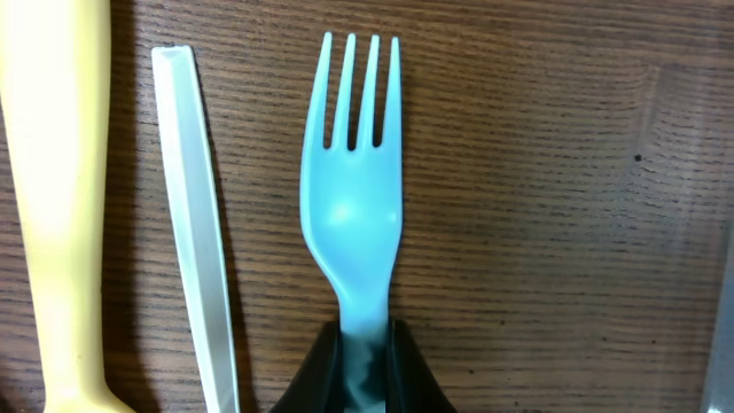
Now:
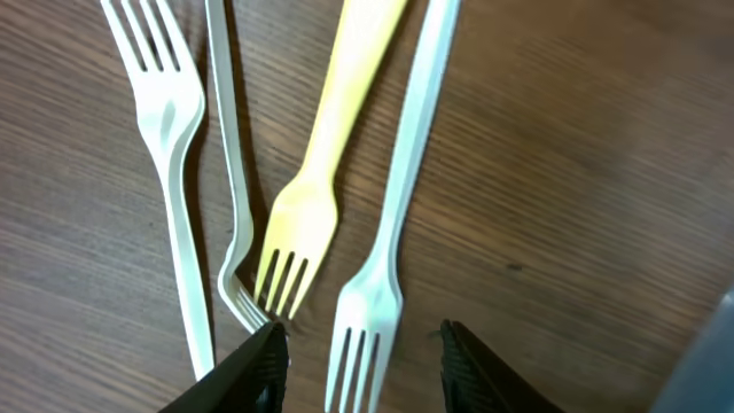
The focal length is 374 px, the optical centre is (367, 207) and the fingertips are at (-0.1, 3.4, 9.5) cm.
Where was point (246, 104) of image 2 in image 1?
out of view
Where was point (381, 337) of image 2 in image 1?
out of view
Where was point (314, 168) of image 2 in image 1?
[61, 388]
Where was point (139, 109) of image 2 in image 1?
out of view
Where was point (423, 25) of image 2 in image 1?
[159, 125]
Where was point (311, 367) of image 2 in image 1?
out of view
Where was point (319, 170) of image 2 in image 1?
[69, 390]
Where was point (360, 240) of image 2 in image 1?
out of view
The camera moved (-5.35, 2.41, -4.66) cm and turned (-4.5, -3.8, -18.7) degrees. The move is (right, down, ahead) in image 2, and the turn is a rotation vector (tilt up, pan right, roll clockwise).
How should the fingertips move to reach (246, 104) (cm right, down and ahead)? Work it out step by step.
Same point in image 1: out of view, so can't triangulate
Estimated depth ≈ 14.3 cm
Right of the camera = (x − centre x) × depth / focal length = (246 − 367) × 14.3 / 374 = -4.6 cm
Down from the camera = (y − centre y) × depth / focal length = (104 − 207) × 14.3 / 374 = -3.9 cm
Offset = (right, down, depth) − fingertips = (-4.6, -3.9, 14.3) − (-0.1, 3.4, 9.5) = (-4.5, -7.3, 4.8) cm
Between the fingers? no
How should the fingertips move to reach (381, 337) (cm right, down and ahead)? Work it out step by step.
Same point in image 1: out of view, so can't triangulate
Estimated depth ≈ 16.3 cm
Right of the camera = (x − centre x) × depth / focal length = (381 − 367) × 16.3 / 374 = 0.6 cm
Down from the camera = (y − centre y) × depth / focal length = (337 − 207) × 16.3 / 374 = 5.7 cm
Offset = (right, down, depth) − fingertips = (0.6, 5.7, 16.3) − (-0.1, 3.4, 9.5) = (0.7, 2.3, 6.8) cm
Between the fingers? no
